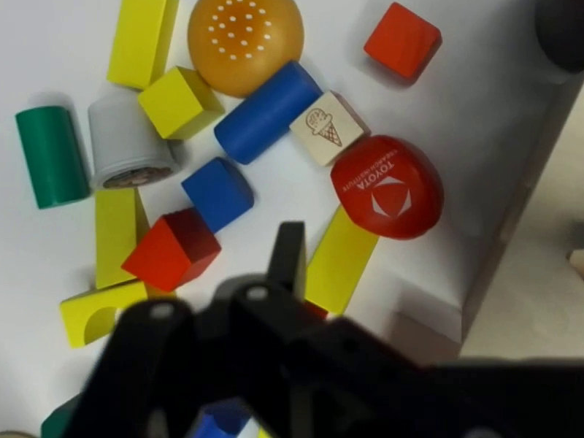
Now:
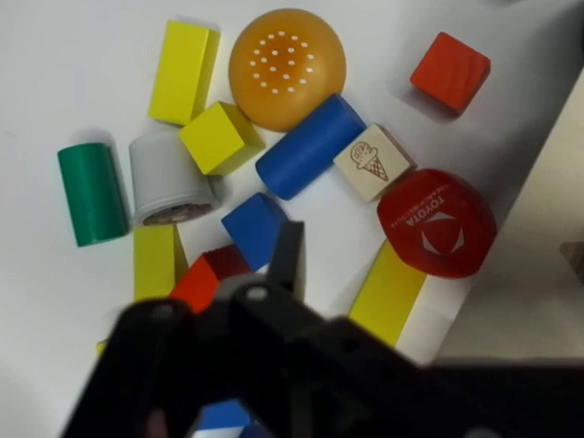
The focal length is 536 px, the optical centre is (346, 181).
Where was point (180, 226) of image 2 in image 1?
[141, 189]
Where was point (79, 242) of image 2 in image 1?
[40, 204]
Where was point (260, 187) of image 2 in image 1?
[219, 151]
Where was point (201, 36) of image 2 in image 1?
[159, 1]
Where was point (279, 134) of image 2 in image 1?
[238, 100]
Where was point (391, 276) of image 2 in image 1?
[345, 238]
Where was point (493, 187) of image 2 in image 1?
[443, 154]
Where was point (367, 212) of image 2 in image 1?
[321, 177]
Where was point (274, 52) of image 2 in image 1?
[232, 18]
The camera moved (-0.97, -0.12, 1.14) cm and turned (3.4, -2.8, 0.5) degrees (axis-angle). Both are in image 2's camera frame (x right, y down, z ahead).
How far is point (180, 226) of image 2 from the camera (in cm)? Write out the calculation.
Match in image 1: (141, 189)
Lens distortion: small
Without the rotation = (141, 189) rotated by (-3.4, 2.8, -0.5) degrees = (170, 222)
Disparity in x = 170 - 180 = -10 px
Pixels from centre = 170 - 346 = -176 px
Depth = (focal length * move right - pixels from centre * move ahead) / disparity = (536 * (-0.97) - (-176) * 1.14) / (-10) = (-519.92 - (-200.64)) / (-10) = -319.28 / (-10) = 31.9 cm
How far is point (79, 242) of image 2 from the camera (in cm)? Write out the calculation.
Match in image 1: (40, 204)
Lens distortion: small
Without the rotation = (40, 204) rotated by (-3.4, 2.8, -0.5) degrees = (73, 237)
Disparity in x = 73 - 79 = -6 px, too small to triangulate
Depth by eye ≈ 32.1 cm
